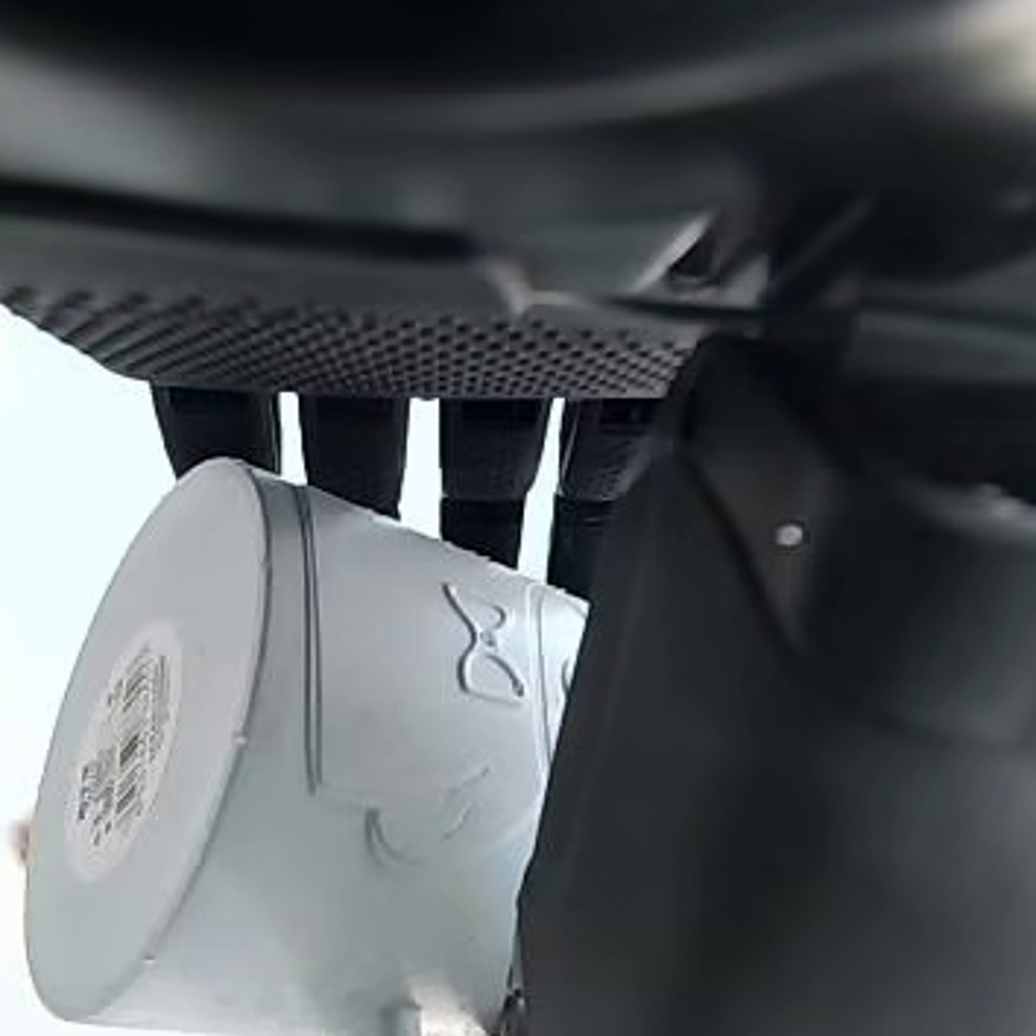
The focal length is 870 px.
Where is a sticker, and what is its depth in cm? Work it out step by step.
Pixel: (130, 738)
Edges: (85, 880), (162, 625)
Size in the image = sqrt((162 - 85)^2 + (880 - 625)^2) = 266 px
Actual size: about 3.1 cm
Distance = focal length * actual size / size in the image = 870 * 3.1 / 266 = 10.1 cm
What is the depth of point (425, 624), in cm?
9.5
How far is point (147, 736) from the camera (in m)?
0.097
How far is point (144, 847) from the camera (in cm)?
9.0
